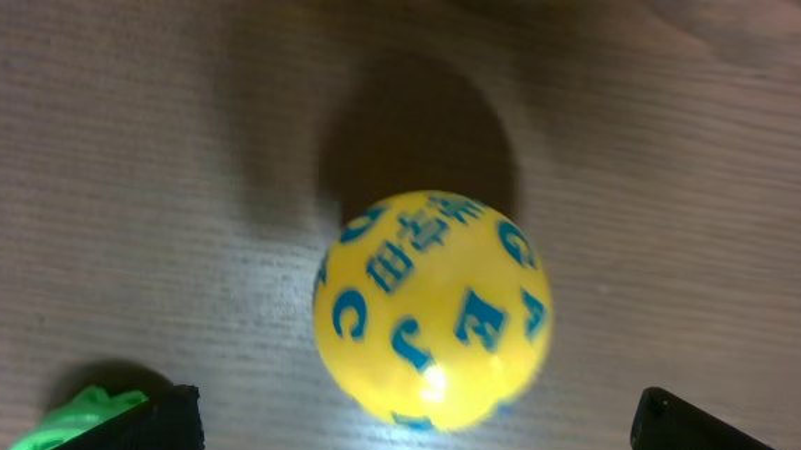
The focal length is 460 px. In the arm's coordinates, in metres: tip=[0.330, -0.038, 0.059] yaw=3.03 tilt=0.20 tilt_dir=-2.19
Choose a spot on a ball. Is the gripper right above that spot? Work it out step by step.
Ball: pixel (431, 298)
Where the gripper would land: (404, 395)
Error right in the picture ≈ 0.006 m
Error up in the picture ≈ 0.022 m
Picture right, in the arm's axes = (cos(yaw), sin(yaw)) = (cos(3.03), sin(3.03)) = (-0.994, 0.111)
Picture up, in the arm's axes = (-sin(yaw), cos(yaw)) = (-0.111, -0.994)
Move = error right * picture right + error up * picture up = 0.006 * (-0.994, 0.111) + 0.022 * (-0.111, -0.994) = (-0.008, -0.021) m
New position = tip + move = (0.330, -0.038) + (-0.008, -0.021) = (0.322, -0.059) m
Length of the move = sqrt((-0.008)^2 + (-0.021)^2) = 0.022 m
Lined up (within 0.02 m)? 0.022 >= 0.02, so no
